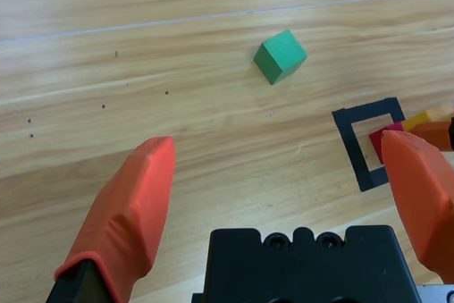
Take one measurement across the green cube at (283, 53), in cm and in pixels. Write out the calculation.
Actual size ≈ 5.6 cm
Edge pixels: (260, 70), (299, 43)
Size in pixels = √((299 - 260)² + (70 - 43)²) = 47 px
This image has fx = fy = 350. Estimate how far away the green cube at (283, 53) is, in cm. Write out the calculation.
Depth = focal length · actual size / size in pixels = 350 · 5.6 / 47 = 41.7 cm
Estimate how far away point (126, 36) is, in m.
0.40
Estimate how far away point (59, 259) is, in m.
0.32
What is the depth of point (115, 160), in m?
0.35
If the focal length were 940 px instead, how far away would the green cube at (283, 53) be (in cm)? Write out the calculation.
Depth = focal length · actual size / size in pixels = 940 · 5.6 / 47 = 112.0 cm
